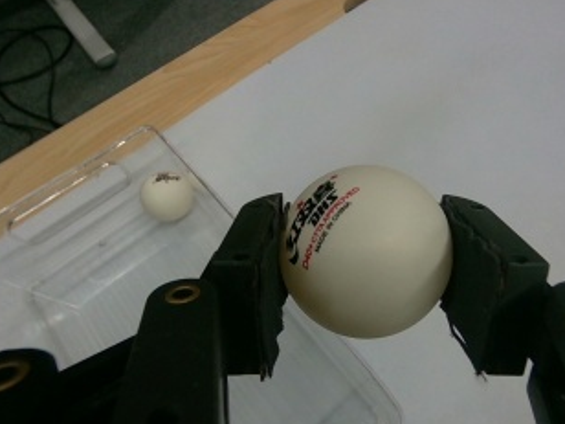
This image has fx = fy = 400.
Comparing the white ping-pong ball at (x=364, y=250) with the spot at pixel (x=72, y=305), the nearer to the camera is the white ping-pong ball at (x=364, y=250).
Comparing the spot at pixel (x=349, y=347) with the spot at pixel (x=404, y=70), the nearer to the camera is the spot at pixel (x=349, y=347).
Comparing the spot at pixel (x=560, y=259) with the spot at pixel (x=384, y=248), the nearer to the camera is the spot at pixel (x=384, y=248).
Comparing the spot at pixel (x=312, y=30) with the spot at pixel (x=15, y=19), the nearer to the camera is the spot at pixel (x=312, y=30).
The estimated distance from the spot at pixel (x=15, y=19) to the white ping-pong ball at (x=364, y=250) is 188.0 centimetres.
